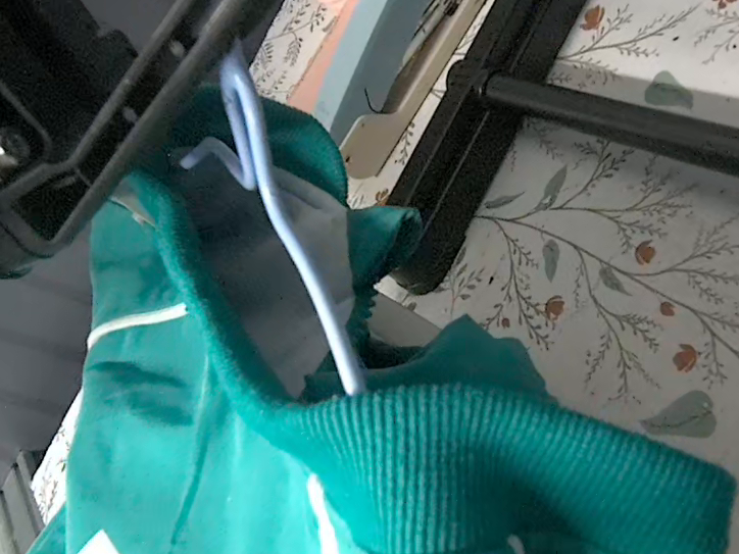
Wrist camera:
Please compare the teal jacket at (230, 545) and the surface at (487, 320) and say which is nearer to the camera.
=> Looks like the teal jacket at (230, 545).
